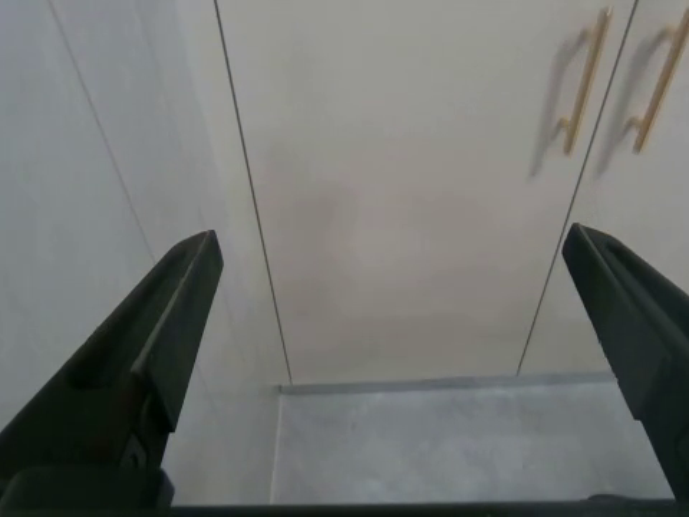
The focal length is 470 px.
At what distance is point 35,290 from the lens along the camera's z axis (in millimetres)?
220

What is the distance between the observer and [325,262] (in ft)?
2.06

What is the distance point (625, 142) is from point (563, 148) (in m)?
0.07

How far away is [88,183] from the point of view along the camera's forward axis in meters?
0.27

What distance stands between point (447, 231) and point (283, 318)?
273 mm

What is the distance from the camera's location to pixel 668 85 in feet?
1.51

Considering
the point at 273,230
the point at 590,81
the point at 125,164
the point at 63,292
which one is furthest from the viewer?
the point at 273,230

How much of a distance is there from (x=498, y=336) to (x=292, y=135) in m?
0.46

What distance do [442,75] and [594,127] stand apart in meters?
0.19

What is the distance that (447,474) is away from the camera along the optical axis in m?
0.78

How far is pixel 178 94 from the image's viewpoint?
41.9cm

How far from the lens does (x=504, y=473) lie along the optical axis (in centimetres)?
77.8

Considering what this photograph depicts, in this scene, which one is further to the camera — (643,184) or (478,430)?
(478,430)

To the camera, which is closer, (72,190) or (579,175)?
(72,190)

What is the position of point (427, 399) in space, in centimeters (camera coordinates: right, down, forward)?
(15.9, 27.3, 88.9)

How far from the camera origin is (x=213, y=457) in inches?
18.90

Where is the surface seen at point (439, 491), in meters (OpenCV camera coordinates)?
(0.159, 0.390, 0.762)

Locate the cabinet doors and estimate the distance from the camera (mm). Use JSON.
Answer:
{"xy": [405, 187], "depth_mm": 556}
